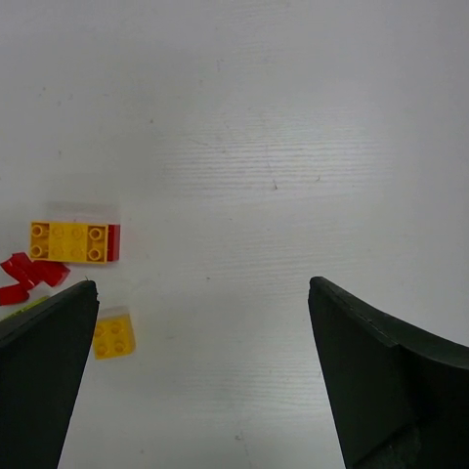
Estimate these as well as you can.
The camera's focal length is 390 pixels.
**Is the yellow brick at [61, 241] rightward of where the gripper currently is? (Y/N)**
N.

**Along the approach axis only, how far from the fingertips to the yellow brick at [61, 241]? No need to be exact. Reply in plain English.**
The remaining forward travel before the fingers are even with the yellow brick at [61, 241] is 4 in.

